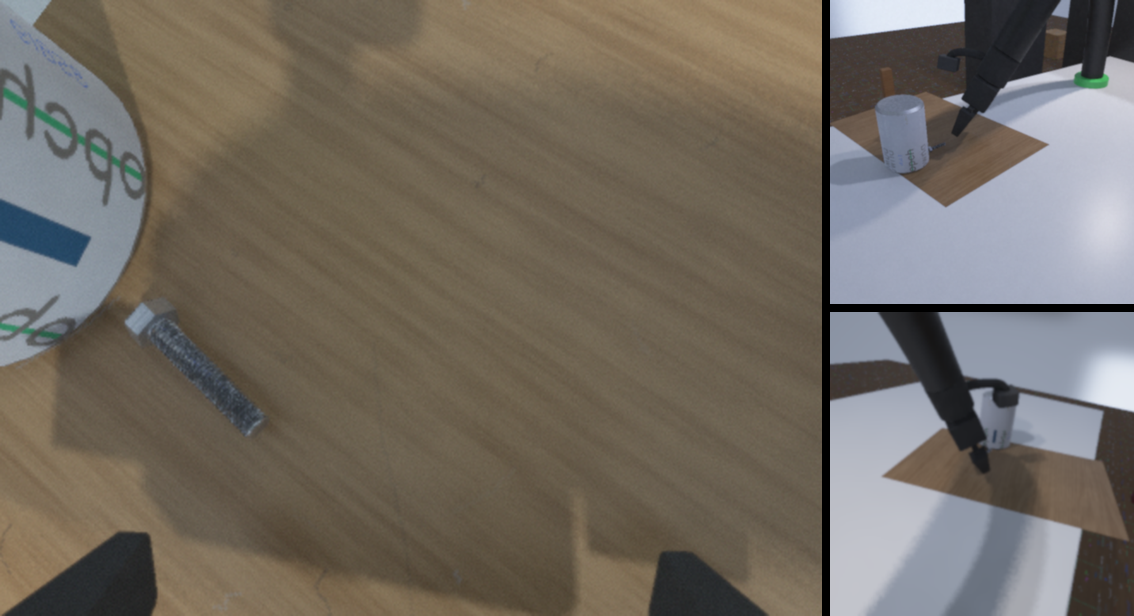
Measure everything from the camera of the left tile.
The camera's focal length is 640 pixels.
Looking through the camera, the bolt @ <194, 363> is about 12.7 centimeters away.
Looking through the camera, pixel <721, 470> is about 11.4 centimeters away.
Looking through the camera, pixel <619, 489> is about 11.6 centimeters away.
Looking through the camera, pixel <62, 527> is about 13.4 centimeters away.
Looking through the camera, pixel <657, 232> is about 12.3 centimeters away.
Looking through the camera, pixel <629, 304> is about 12.1 centimeters away.
